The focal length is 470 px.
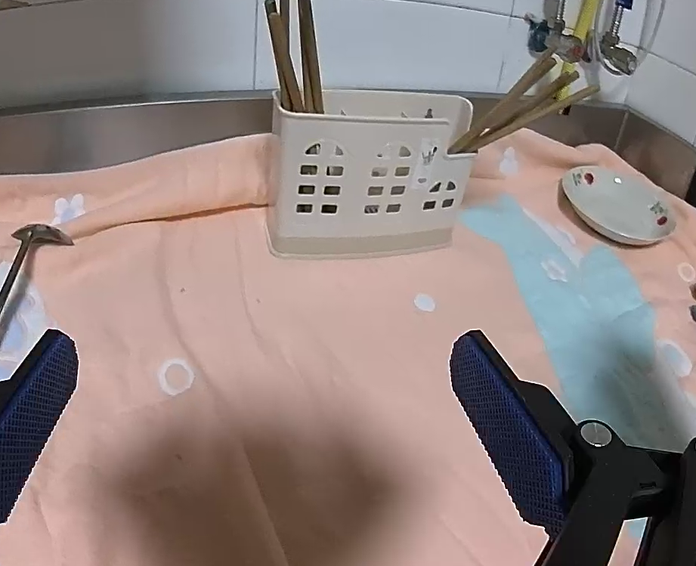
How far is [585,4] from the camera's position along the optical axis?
1.673 feet

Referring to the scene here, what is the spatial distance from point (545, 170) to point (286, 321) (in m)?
0.461

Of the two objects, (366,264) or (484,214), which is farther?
(484,214)

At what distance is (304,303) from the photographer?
388 millimetres

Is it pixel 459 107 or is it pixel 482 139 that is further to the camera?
pixel 459 107

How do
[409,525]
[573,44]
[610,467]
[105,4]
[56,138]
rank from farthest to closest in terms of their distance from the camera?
[573,44] > [56,138] > [105,4] > [409,525] > [610,467]

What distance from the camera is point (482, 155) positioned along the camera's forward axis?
0.582m

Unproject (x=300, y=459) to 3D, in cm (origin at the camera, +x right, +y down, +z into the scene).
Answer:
(-2.6, 11.3, 28.0)

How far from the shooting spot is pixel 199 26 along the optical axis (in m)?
0.387

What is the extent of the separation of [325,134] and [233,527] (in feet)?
0.952

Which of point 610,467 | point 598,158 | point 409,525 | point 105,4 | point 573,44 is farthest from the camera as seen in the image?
point 598,158

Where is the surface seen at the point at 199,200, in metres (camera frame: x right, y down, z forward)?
(-0.146, -0.080, 0.438)

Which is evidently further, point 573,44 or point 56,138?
point 573,44

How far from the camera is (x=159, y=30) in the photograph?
375mm

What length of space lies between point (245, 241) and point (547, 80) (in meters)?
0.488

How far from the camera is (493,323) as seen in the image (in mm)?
405

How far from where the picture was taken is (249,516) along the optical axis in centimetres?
24.3

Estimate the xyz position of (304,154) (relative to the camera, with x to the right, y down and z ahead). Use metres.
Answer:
(-0.034, -0.104, 0.367)

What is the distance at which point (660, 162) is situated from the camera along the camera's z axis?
0.634m

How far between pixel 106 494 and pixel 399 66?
1.655 feet

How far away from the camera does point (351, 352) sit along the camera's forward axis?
0.356m

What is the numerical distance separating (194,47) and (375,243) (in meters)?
0.266

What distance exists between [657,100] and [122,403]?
849mm
